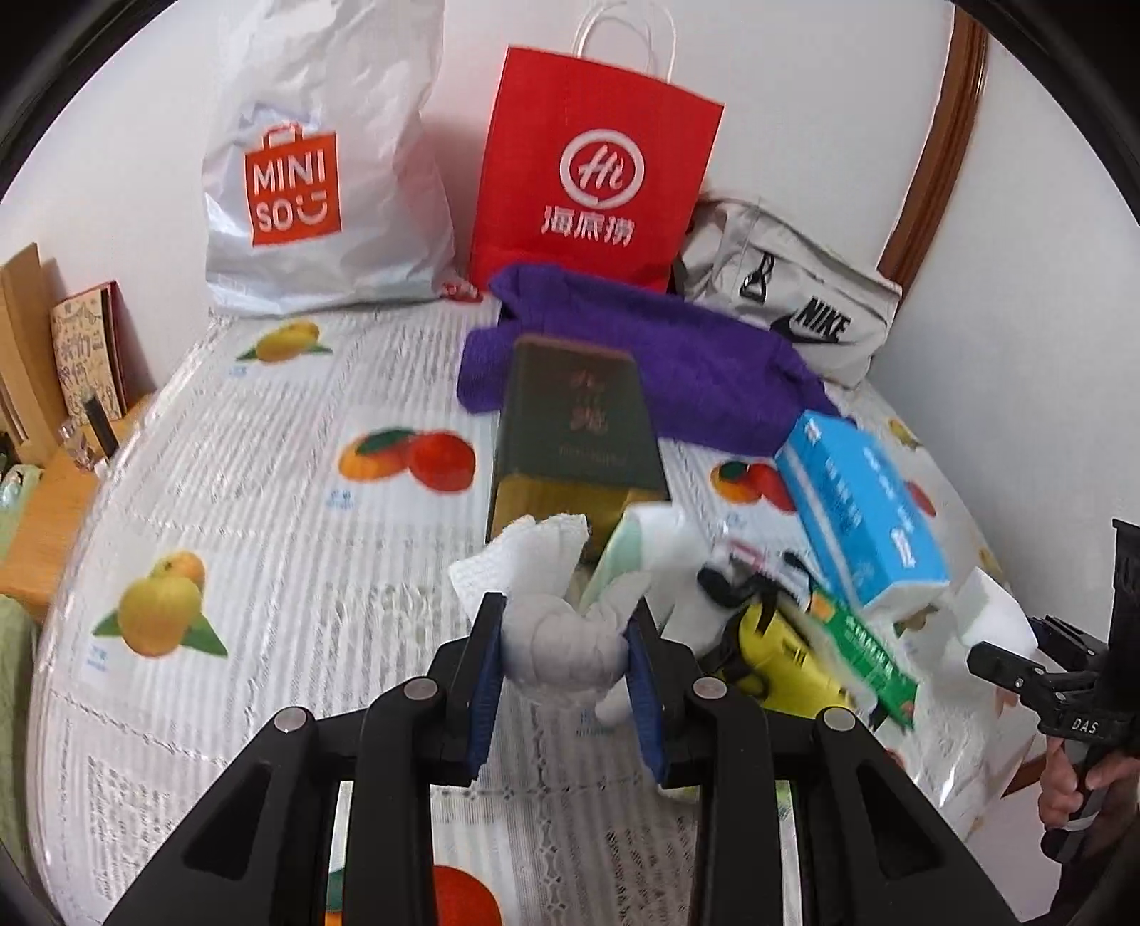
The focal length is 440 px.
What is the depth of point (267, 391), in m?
0.260
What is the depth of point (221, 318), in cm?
31.0
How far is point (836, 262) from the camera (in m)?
0.419
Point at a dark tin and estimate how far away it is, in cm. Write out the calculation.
Position in the image: (581, 434)
Edge pixels: (496, 440), (663, 468)
Size in the image = sqrt((663 - 496)^2 + (468 - 440)^2) = 169 px
Physical size ≈ 7.7 cm
Depth = focal length * physical size / size in the image = 440 * 7.7 / 169 = 20.0 cm
